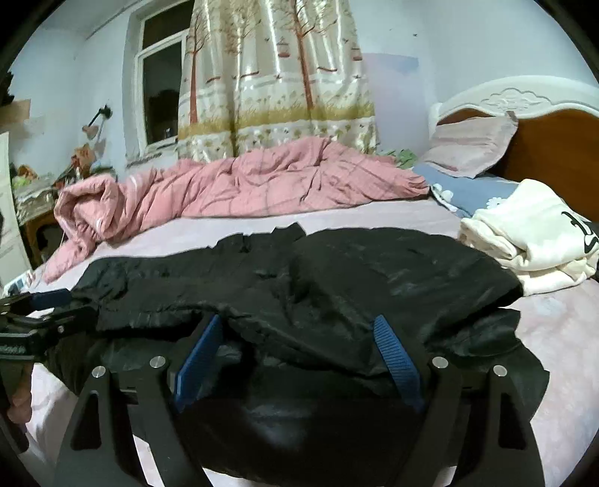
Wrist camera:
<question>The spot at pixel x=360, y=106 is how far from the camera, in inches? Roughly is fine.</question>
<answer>44 in</answer>
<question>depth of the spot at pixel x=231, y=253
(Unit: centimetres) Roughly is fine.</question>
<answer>37 cm</answer>
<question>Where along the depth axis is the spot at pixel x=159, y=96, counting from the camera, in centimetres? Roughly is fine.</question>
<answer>124 cm</answer>
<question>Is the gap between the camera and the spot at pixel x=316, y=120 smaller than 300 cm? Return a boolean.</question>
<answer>true</answer>
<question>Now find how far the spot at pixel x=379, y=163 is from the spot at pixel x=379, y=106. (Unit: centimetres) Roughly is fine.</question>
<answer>82 cm</answer>
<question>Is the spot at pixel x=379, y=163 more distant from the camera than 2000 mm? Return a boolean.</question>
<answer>false</answer>
